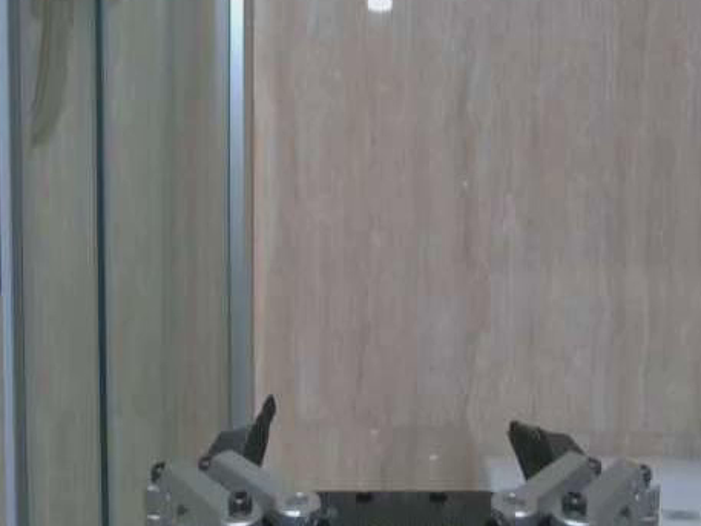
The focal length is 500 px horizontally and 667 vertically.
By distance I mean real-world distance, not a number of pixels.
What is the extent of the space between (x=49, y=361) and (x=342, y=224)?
0.485 metres

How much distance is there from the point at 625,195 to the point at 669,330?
180mm

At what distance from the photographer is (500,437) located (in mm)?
793

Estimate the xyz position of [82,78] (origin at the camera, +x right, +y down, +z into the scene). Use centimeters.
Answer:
(-22.9, -11.7, 43.6)

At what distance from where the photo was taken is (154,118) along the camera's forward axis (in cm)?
57.3

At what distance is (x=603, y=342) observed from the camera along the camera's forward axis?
789mm

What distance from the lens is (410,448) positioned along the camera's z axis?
795mm

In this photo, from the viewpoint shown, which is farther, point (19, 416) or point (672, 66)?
point (672, 66)

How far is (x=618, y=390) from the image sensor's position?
0.786m

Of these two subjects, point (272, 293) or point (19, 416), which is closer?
point (19, 416)

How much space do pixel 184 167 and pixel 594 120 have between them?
2.078 feet

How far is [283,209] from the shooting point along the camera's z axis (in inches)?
32.25

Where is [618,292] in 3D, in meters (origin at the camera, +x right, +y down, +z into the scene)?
(0.436, 0.037, 0.789)

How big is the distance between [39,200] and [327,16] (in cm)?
53.7

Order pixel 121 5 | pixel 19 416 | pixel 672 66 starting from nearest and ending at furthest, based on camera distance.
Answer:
pixel 19 416 < pixel 121 5 < pixel 672 66

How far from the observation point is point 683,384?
780 millimetres

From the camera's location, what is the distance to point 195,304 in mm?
725
